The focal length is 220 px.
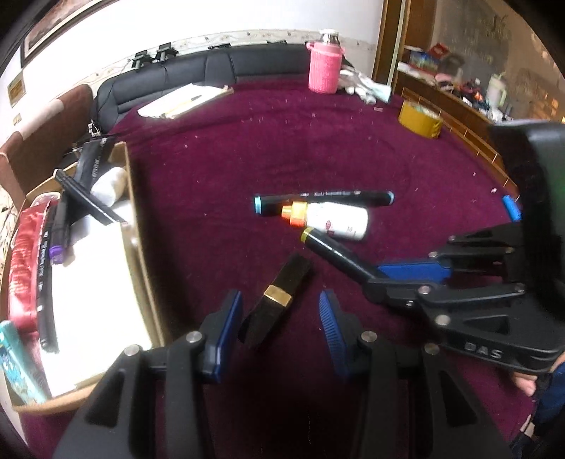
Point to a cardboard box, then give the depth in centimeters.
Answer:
[138,247], 12.5 centimeters

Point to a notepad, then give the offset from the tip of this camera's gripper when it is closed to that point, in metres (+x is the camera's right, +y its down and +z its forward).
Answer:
[183,100], offset (-0.233, -0.360, 0.272)

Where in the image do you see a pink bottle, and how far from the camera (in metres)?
(325, 63), 0.404 metres

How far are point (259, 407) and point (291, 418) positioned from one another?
2.1 cm

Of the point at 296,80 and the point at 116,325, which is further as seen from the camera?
the point at 296,80

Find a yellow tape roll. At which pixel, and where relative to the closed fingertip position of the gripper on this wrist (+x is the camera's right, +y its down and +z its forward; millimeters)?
(420, 119), offset (307, -296, 224)

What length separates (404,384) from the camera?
0.353 ft

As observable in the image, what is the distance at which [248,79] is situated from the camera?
43.31 inches

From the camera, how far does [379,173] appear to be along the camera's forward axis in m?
0.253

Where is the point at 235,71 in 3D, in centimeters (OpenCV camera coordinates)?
(-29.3, -104.2, 104.5)

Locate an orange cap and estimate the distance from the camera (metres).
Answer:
(299, 214), 0.176 metres

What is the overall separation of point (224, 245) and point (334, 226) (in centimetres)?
9.0

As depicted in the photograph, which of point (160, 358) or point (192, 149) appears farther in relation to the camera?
point (192, 149)

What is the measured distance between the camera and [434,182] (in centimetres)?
25.8

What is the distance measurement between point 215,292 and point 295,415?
0.335 ft

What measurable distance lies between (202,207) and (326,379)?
181mm

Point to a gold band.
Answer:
(277, 297)

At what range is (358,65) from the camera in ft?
4.282

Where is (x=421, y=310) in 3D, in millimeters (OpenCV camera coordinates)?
(78, 40, 98)

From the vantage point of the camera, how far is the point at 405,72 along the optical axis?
3.025 ft

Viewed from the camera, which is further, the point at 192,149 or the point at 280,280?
the point at 192,149

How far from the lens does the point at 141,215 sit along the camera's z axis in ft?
0.629

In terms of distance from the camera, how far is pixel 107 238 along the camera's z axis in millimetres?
116
